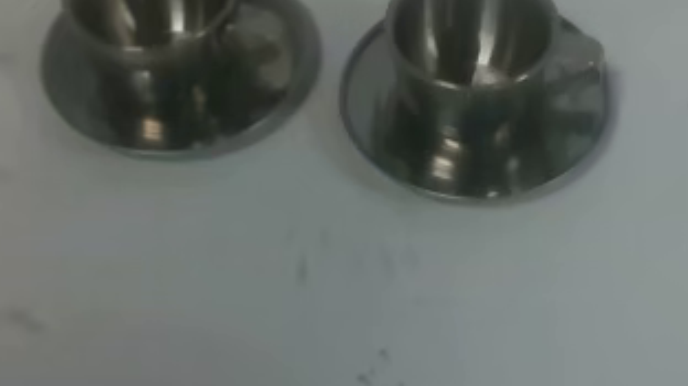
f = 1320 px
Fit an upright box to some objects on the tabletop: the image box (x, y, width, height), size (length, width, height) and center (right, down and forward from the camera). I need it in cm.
metal saucer: [340, 20, 273, 183]; [9.1, 6.2, 2.0]; [4.4, -2.6, 44.9] cm

